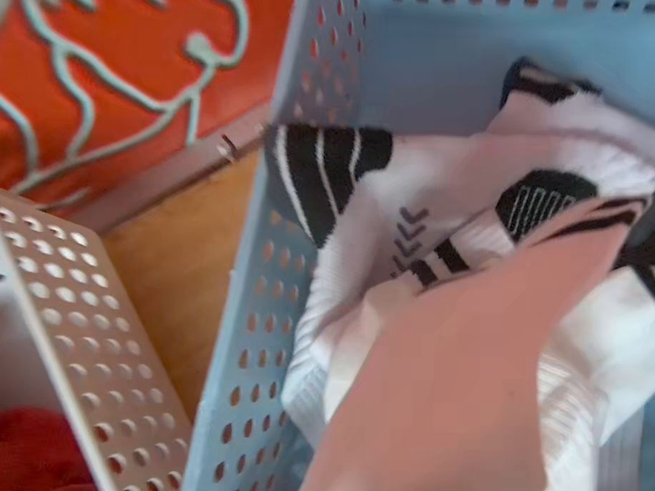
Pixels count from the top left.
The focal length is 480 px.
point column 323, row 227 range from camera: 7.7in.
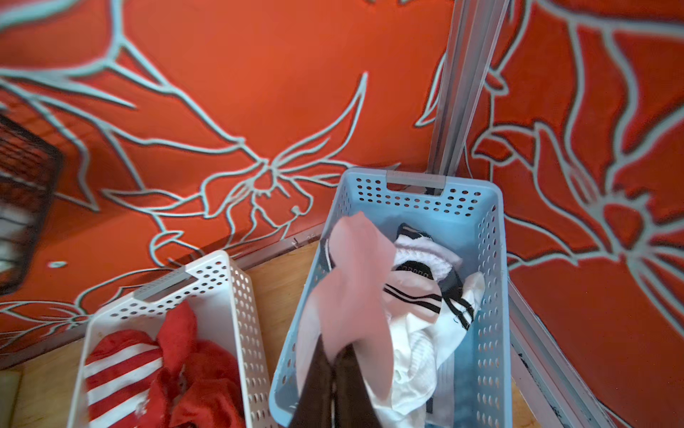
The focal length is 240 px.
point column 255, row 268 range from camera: 16.2in.
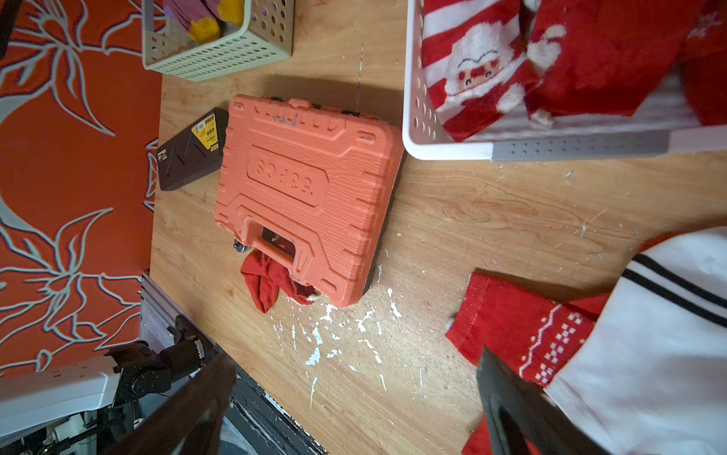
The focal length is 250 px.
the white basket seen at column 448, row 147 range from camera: 7.2in.
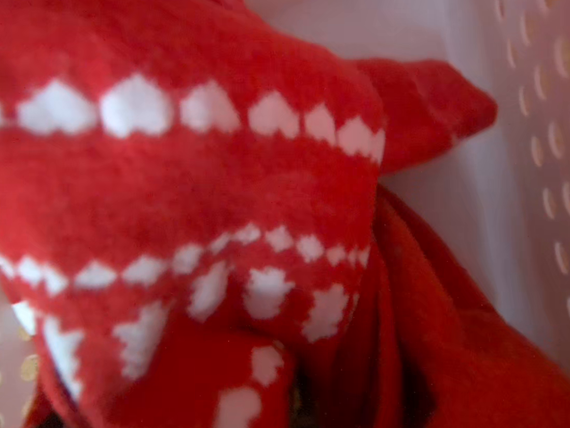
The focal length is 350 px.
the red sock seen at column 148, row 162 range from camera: 2.0in.
